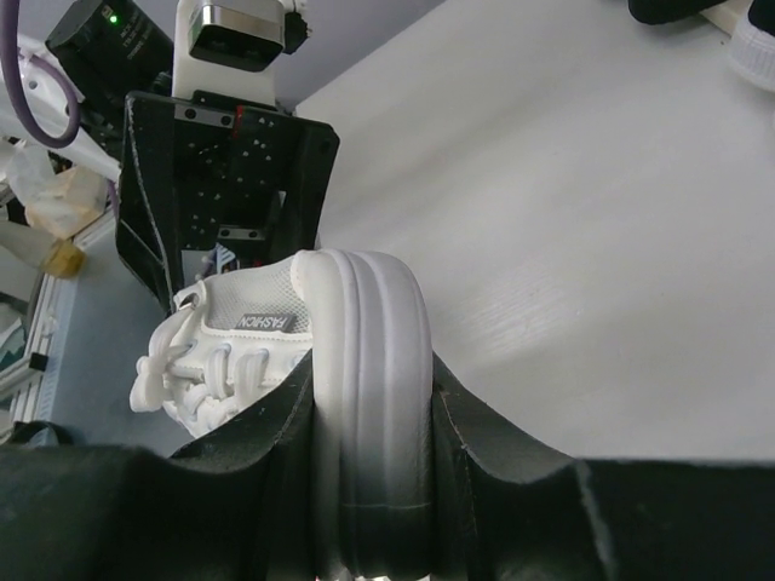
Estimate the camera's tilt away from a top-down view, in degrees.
40°.
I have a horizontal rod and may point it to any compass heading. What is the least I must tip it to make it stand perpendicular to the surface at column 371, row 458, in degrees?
59°.
